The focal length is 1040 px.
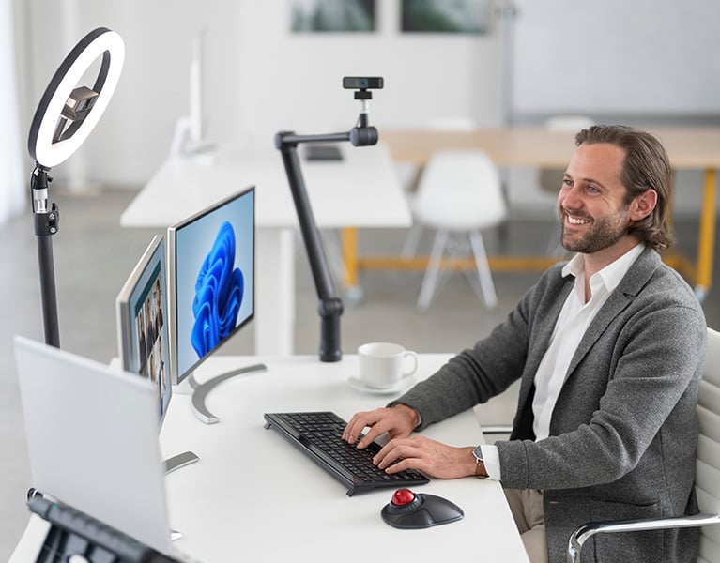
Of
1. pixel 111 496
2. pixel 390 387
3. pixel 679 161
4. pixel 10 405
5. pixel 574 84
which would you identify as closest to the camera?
pixel 111 496

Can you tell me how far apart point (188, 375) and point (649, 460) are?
2.78 ft

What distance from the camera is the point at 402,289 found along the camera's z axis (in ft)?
17.2

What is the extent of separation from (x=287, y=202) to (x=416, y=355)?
135 cm

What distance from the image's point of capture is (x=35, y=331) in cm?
447

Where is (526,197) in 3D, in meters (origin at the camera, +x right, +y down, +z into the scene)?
(1.15, -0.58, 7.21)

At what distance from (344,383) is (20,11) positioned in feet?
18.6

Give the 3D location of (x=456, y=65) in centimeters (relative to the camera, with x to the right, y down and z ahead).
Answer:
(67, -150, 719)

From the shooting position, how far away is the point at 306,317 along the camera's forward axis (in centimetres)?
478

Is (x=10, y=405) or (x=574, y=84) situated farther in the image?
(x=574, y=84)

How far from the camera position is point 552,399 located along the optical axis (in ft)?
6.54

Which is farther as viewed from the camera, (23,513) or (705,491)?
(23,513)

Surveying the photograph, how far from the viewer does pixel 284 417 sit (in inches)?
78.2

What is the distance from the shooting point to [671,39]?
22.1ft

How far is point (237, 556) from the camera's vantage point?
1522mm

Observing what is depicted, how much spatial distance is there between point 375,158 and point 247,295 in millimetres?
2408

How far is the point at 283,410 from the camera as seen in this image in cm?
208

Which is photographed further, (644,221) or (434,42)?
(434,42)

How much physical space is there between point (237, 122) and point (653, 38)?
290 centimetres

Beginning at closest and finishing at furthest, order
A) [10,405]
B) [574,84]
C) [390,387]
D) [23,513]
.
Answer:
[390,387], [23,513], [10,405], [574,84]

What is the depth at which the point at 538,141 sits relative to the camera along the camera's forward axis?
535cm

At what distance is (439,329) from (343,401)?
251 cm

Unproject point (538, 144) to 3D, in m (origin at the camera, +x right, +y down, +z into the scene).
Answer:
(0.90, -0.69, 5.22)
